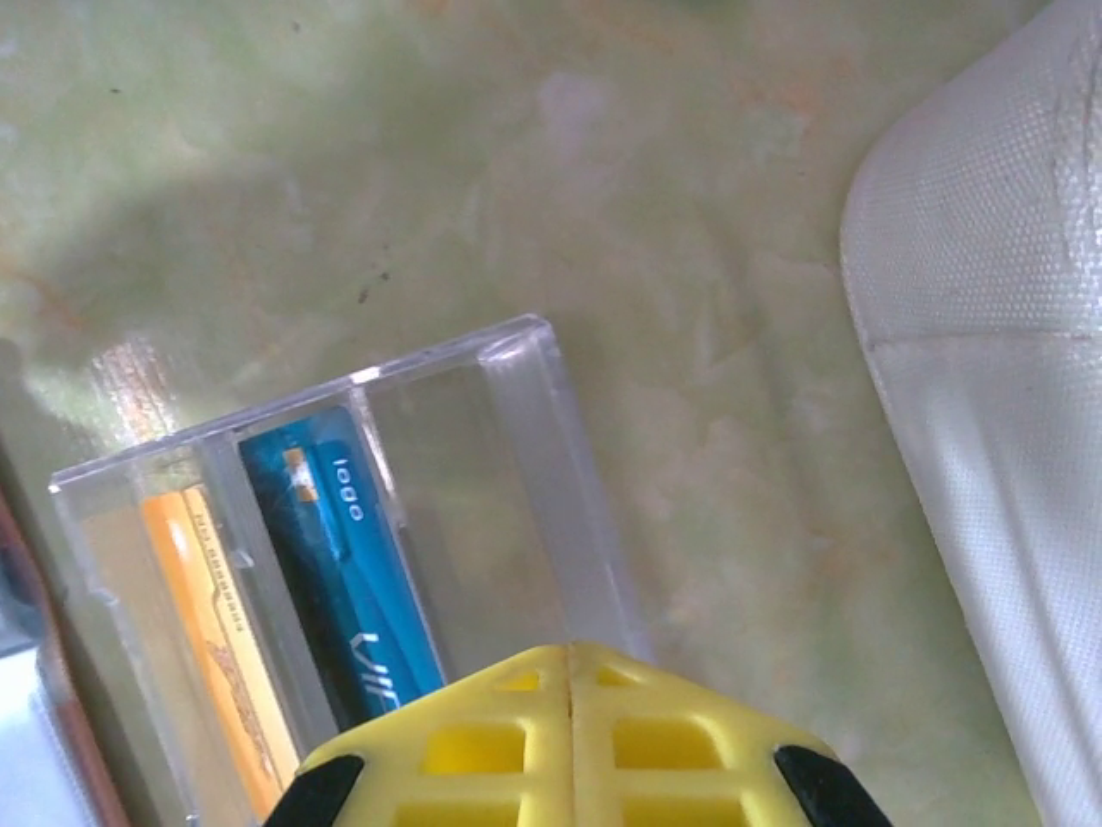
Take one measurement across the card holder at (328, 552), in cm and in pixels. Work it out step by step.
Real span ≈ 13.8 cm
Edge pixels: (112, 663), (603, 496)
Apparent span = sqrt((603 - 112)^2 + (663 - 496)^2) = 519 px
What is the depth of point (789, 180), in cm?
16.2
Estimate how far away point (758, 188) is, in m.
0.163
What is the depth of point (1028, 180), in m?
0.096
